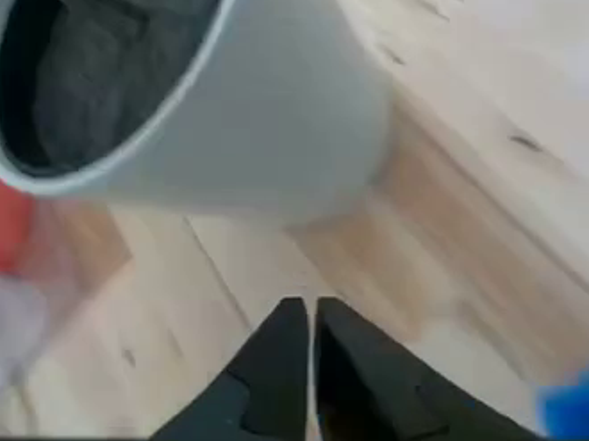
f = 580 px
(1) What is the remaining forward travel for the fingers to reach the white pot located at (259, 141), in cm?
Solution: 8.9 cm
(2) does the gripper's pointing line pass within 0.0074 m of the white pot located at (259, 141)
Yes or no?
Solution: no
